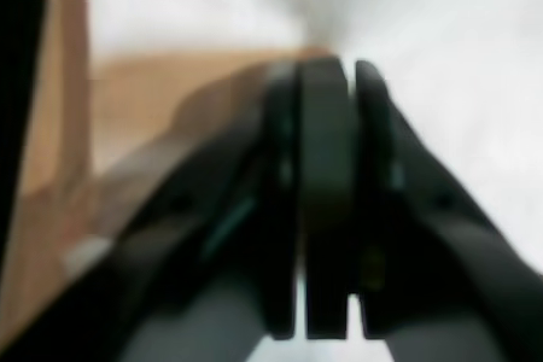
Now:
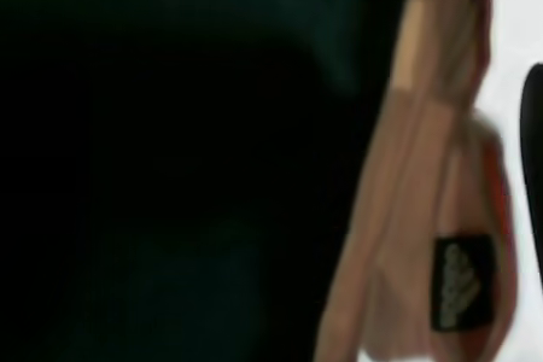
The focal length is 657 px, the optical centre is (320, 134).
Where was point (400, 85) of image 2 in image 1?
[37, 189]
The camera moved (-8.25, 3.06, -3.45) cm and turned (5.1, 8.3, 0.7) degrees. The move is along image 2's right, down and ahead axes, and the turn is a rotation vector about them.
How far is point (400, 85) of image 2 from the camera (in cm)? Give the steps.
Same point in image 1: (37, 189)
Lens distortion: small
Corrected for the turn = (37, 189) rotated by (-5.1, -8.3, -0.7) degrees = (-88, 260)
Shift in x = -88 - 400 = -488 px
Pixels from centre = -88 - 320 = -408 px
Depth = (focal length * move right - pixels from centre * move ahead) / shift = (657 * (-8.25) - (-408) * (-3.45)) / (-488) = (-5420.25 - 1407.6) / (-488) = -6827.85 / (-488) = 14.0 cm
